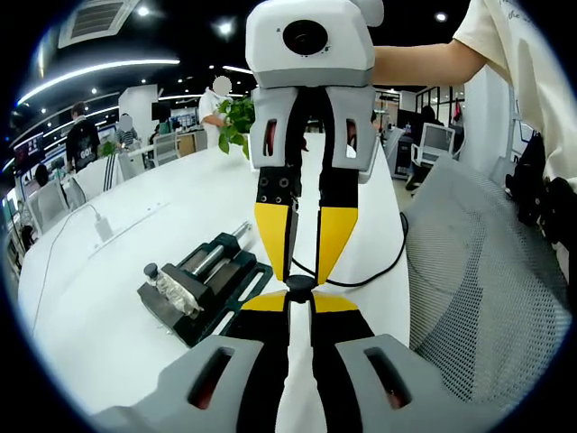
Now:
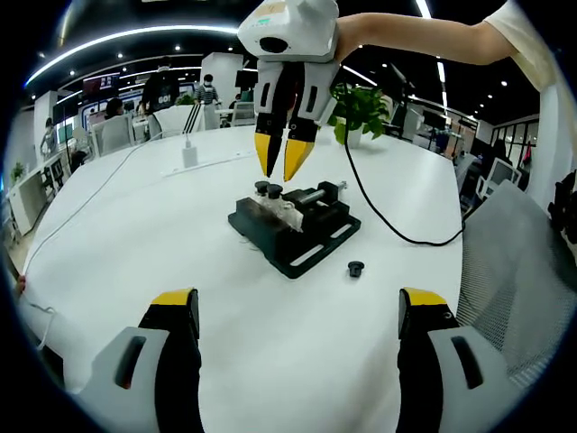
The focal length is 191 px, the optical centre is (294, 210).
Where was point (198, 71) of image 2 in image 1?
[117, 111]
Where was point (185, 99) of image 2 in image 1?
[106, 146]
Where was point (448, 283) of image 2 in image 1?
[393, 307]
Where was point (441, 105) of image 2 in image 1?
hidden
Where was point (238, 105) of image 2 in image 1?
[157, 139]
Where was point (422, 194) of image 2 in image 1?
hidden
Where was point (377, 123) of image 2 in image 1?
hidden
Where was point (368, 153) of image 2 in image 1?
hidden
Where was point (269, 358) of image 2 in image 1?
out of view
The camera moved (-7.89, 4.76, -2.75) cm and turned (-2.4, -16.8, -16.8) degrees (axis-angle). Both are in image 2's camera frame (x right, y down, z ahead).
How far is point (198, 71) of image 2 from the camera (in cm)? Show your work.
Match in image 1: (117, 111)
Lens distortion: too large to triangulate
Estimated depth ≈ 415.1 cm
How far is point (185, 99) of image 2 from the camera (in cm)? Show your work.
Match in image 1: (106, 146)
Lens distortion: too large to triangulate
Estimated depth ≈ 238.9 cm
